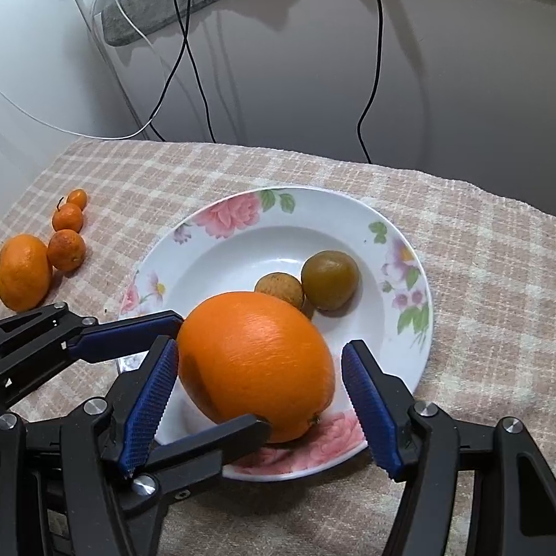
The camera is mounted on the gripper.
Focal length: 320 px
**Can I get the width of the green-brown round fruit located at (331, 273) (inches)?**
1.3 inches

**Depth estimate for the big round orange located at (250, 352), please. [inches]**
4.4 inches

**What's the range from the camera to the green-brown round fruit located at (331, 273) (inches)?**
6.7 inches

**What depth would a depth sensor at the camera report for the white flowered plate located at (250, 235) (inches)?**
8.6 inches

